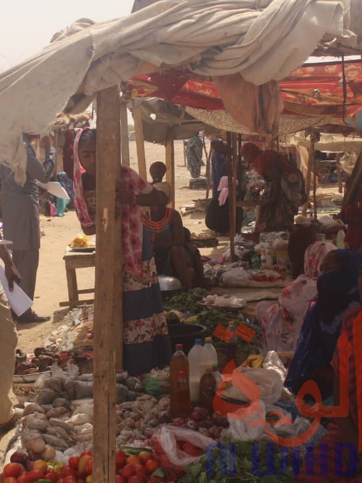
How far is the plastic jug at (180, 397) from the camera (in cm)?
420.7
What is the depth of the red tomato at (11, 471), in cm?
368.4
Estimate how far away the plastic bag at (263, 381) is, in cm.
418.0
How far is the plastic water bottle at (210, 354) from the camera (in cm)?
444.5
